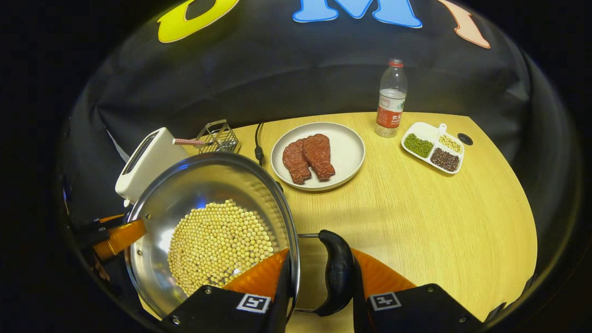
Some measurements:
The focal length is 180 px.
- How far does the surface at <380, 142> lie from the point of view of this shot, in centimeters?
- About 38.4 centimetres
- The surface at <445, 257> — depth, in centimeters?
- About 16.8 centimetres
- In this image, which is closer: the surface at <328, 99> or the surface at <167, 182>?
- The surface at <167, 182>
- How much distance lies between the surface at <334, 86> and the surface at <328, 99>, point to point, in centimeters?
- About 5.0 centimetres
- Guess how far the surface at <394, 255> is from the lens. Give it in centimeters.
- About 20.8 centimetres
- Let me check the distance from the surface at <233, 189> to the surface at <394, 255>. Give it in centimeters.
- About 26.7 centimetres
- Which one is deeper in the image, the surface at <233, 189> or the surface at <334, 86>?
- The surface at <334, 86>
